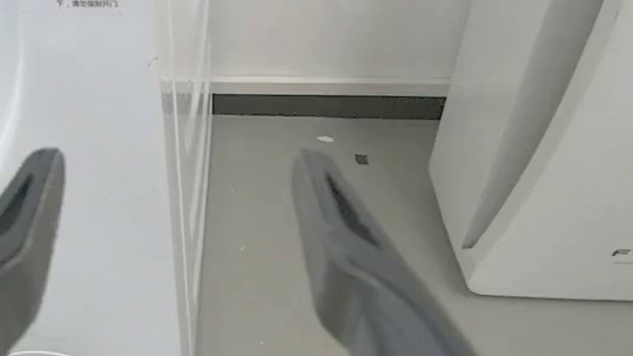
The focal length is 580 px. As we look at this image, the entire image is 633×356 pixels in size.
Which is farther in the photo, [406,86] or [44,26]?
[406,86]

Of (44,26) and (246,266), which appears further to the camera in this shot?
(246,266)

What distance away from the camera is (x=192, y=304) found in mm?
555

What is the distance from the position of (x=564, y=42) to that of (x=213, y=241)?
1.417ft

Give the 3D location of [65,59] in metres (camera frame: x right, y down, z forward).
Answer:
(-0.123, -0.059, 0.264)

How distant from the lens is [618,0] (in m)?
0.457

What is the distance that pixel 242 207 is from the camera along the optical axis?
78.3 cm

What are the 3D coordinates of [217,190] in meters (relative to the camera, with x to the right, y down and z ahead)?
(-0.136, 0.018, 0.802)

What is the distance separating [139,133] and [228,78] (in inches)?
23.77

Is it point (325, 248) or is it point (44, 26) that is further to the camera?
point (44, 26)

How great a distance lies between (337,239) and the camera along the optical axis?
0.096m

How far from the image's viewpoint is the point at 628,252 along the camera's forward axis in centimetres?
65.8

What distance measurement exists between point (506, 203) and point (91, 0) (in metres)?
0.483

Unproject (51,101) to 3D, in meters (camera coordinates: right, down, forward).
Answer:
(-0.138, -0.040, 0.281)

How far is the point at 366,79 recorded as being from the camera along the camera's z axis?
912 millimetres

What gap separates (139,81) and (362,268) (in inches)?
8.62

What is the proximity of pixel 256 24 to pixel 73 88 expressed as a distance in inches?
23.10

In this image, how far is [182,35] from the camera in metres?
0.391

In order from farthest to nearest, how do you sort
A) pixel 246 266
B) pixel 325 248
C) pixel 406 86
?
pixel 406 86, pixel 246 266, pixel 325 248

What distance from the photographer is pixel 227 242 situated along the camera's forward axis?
2.417 feet

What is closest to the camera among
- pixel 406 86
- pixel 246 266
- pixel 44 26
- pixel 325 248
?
pixel 325 248

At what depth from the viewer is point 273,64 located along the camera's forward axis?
881mm

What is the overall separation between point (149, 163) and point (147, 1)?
100 mm
